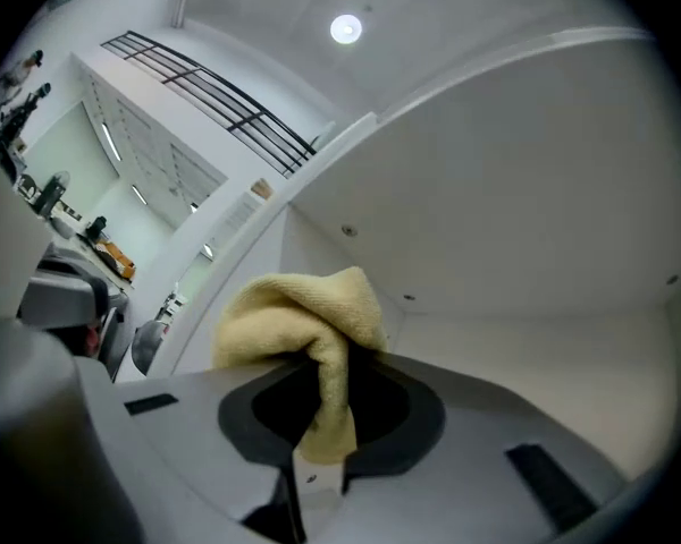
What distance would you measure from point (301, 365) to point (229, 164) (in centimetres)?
206.7

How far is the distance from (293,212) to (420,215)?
10.9cm

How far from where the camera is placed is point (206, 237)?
1.275 meters

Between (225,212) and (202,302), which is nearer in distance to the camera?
(202,302)

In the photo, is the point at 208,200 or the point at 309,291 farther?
the point at 208,200

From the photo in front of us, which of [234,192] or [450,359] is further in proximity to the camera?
[234,192]

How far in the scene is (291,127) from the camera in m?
2.222

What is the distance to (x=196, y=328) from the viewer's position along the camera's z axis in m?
0.094

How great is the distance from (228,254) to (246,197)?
1.870 m

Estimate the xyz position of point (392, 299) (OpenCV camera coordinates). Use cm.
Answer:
(7.4, 4.0, 23.8)

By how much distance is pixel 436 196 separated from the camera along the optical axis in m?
0.088

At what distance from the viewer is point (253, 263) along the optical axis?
4.92 inches

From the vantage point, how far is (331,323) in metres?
0.086

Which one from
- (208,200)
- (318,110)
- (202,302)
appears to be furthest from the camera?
(318,110)

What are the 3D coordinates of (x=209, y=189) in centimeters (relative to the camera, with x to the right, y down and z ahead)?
(-189.5, -117.2, 194.7)

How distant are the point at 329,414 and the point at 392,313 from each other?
0.586ft

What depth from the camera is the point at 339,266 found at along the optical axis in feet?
0.594

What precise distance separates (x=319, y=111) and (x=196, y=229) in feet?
10.150

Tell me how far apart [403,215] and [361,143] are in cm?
5.5

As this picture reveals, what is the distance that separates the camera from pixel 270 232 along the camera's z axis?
0.136 meters

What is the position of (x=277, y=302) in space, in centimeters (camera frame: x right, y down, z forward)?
(-3.6, 1.8, 9.5)

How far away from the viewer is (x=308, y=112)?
2455mm

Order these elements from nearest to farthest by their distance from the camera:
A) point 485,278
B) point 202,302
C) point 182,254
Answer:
point 202,302 → point 485,278 → point 182,254
